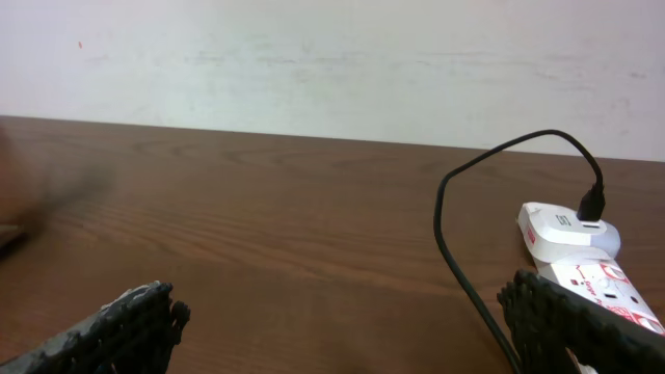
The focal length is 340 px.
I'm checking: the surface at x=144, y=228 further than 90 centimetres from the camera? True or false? False
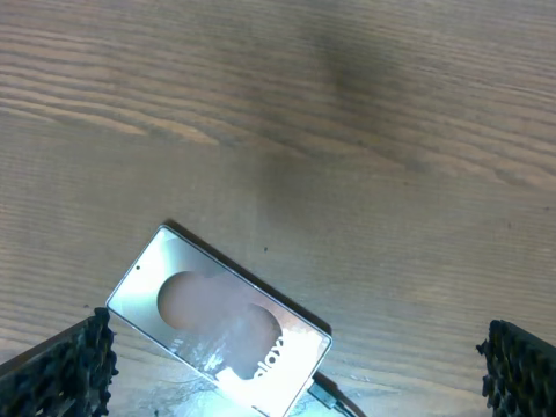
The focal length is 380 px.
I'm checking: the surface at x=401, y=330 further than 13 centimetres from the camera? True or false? True
